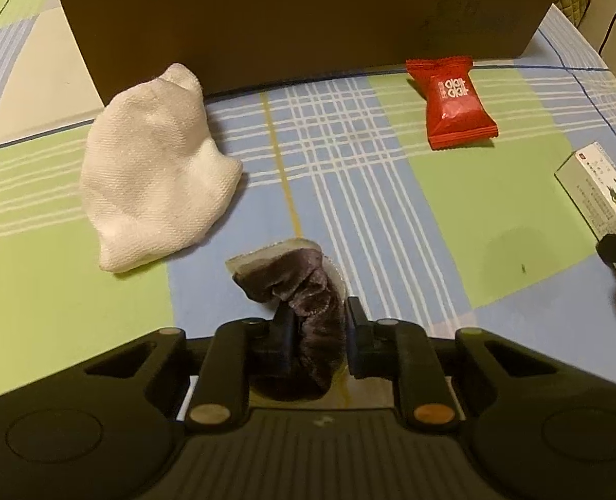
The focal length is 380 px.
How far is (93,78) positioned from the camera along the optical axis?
0.178 m

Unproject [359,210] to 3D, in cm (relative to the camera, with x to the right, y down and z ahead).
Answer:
(2.8, -2.1, 20.7)

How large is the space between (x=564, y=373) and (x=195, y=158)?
7.04 inches

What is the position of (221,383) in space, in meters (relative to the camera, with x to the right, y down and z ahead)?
(-0.018, 0.027, 0.074)

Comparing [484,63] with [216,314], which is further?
[484,63]

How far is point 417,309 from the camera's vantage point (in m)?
0.187

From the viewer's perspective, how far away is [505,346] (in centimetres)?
8.5

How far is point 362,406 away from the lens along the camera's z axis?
16.6 centimetres

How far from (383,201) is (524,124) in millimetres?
141

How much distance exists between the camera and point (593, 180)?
197 mm

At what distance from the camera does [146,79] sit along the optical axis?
19.4 centimetres

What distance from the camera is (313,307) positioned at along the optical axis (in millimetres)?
136

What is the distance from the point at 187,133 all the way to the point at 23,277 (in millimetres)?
128

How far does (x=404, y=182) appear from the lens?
21.7cm

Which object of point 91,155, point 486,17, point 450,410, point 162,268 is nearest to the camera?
point 450,410

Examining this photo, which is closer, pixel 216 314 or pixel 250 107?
pixel 216 314

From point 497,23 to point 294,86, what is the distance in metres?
0.166

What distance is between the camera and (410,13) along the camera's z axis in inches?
8.01

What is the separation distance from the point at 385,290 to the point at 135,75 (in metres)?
0.183

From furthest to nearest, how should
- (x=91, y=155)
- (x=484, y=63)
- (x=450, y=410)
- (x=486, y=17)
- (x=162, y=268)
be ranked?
(x=484, y=63) > (x=486, y=17) > (x=162, y=268) > (x=91, y=155) > (x=450, y=410)

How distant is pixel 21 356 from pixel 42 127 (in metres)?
0.155

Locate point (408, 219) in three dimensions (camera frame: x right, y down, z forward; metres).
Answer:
(0.055, -0.017, 0.207)

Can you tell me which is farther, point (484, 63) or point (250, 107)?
point (484, 63)
